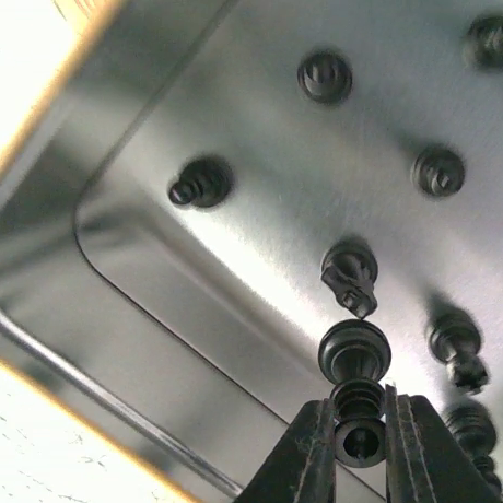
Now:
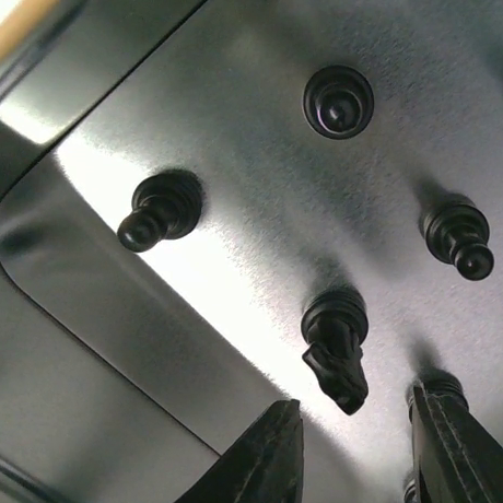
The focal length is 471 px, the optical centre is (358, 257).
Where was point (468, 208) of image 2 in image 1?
[447, 152]
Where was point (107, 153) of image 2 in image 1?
[155, 148]
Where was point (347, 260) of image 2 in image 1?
[352, 214]
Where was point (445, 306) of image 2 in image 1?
[444, 242]
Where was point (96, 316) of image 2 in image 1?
[157, 288]
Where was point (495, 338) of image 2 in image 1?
[495, 267]
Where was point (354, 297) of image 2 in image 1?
[362, 243]
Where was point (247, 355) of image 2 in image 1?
[283, 309]
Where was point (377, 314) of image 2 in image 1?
[387, 257]
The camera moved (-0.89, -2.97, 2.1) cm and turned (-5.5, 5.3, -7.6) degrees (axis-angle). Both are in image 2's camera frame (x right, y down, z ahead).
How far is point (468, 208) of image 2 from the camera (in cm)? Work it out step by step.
In image 1: (447, 152)
Lens distortion: small
Corrected for the turn = (447, 152) rotated by (5.5, -5.3, 7.6) degrees = (420, 115)
Shift in y = 115 - 208 = -93 px
Pixels from centre = 115 - 257 = -142 px
Depth = (focal length * move down - pixels from centre * move ahead) / shift = (471 * (-2.97) - (-142) * 2.1) / (-93) = (-1398.87 - (-298.2)) / (-93) = -1100.67 / (-93) = 11.8 cm
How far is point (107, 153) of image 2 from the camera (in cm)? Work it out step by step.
In image 1: (155, 148)
Lens distortion: small
Corrected for the turn = (155, 148) rotated by (5.5, -5.3, 7.6) degrees = (115, 62)
Shift in y = 62 - 153 = -91 px
Pixels from centre = 62 - 257 = -195 px
Depth = (focal length * move down - pixels from centre * move ahead) / shift = (471 * (-2.97) - (-195) * 2.1) / (-91) = (-1398.87 - (-409.5)) / (-91) = -989.37 / (-91) = 10.9 cm
